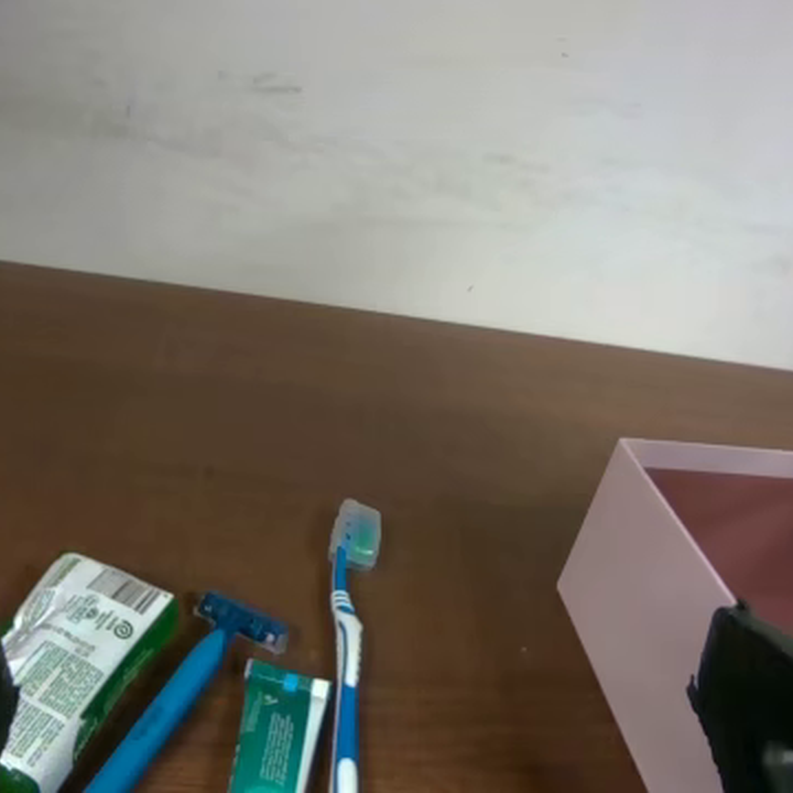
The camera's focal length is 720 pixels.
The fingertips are 6.7 inches off the tabletop.
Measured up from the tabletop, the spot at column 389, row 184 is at 4.4 inches.
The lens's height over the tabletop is 9.7 inches.
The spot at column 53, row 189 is 2.5 inches above the tabletop.
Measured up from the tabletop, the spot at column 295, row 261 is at 1.3 inches.
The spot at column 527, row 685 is 0.0 inches above the tabletop.
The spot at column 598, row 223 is 4.2 inches above the tabletop.
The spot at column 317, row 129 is 5.7 inches above the tabletop.
